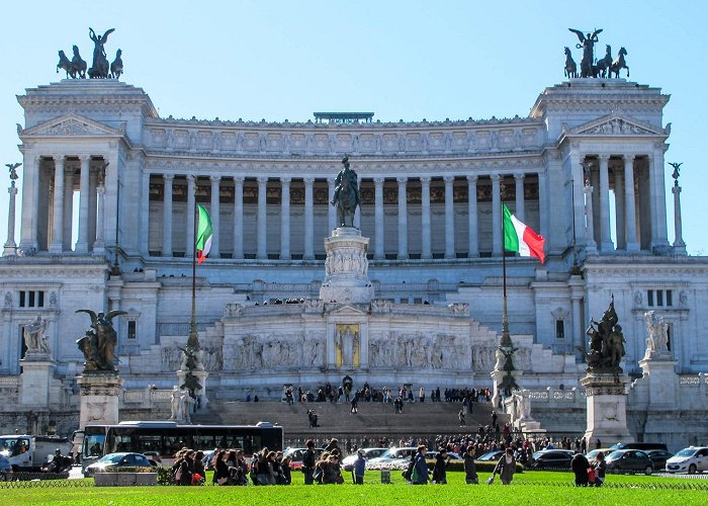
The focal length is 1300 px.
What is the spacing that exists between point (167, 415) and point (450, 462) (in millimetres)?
23204

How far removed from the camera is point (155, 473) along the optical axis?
137ft

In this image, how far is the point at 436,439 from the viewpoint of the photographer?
6331cm

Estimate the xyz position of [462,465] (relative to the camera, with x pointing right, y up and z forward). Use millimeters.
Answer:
(4284, -8350, 51156)

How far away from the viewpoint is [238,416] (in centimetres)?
7075

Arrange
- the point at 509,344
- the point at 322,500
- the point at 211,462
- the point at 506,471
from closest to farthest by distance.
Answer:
the point at 322,500
the point at 506,471
the point at 211,462
the point at 509,344

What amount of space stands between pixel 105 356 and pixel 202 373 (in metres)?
13.7

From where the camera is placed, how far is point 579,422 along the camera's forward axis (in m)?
70.9

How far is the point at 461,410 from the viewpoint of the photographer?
71.7 m

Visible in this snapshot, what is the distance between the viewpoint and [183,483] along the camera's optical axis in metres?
40.3

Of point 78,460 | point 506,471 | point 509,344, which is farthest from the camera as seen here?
point 509,344

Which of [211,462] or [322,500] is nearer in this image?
[322,500]

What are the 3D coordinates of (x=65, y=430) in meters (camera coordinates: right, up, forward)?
(-16.07, -9.88, 72.25)

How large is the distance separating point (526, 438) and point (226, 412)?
57.9 ft

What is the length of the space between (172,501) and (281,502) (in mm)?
2606

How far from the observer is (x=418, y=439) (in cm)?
6341

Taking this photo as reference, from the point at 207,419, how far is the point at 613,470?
2598 centimetres

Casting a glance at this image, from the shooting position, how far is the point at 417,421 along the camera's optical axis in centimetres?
6962

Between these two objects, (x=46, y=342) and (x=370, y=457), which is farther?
(x=46, y=342)

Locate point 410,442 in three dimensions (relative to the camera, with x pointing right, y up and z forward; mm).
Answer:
(2632, -8892, 60875)

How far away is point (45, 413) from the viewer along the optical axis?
72.4 m

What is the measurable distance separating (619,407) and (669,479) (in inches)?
600

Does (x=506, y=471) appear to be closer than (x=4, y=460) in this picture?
Yes
